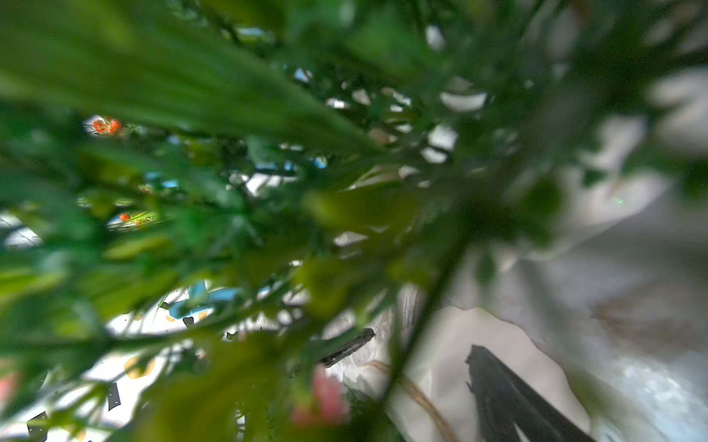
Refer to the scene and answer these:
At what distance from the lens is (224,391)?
56mm

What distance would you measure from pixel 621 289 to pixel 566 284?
1.7cm

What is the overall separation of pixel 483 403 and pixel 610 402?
0.211 ft

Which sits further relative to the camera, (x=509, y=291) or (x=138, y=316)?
(x=509, y=291)

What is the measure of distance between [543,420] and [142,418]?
0.309ft

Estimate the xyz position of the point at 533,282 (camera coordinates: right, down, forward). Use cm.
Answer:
(8.8, 2.8, 11.8)

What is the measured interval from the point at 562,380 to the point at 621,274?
0.178 ft

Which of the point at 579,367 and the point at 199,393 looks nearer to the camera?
the point at 199,393

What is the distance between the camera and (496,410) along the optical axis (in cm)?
7.9

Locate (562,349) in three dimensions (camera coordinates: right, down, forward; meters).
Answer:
(0.097, 0.055, 0.113)

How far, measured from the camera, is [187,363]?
0.210ft

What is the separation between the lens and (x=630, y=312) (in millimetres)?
93

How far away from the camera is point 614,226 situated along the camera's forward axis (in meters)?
0.093

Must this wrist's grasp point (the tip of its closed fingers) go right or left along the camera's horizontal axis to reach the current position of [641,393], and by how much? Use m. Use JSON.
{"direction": "right", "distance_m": 0.110}

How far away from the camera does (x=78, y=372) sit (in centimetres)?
6.3

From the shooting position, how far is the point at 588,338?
10.4 centimetres

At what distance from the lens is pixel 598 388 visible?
10.4 centimetres

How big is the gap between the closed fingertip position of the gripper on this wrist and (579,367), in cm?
10.2

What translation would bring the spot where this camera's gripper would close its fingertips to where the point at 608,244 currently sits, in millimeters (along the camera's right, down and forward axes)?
(99, -42, -1)

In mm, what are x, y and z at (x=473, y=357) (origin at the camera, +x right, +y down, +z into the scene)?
(47, 49, 93)

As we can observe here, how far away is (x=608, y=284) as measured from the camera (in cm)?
9.7

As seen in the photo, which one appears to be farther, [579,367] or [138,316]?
[579,367]

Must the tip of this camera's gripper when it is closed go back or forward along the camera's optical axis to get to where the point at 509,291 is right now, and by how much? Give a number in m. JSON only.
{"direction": "forward", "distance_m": 0.033}

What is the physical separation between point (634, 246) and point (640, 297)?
0.018 metres

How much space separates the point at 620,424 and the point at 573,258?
0.209 ft
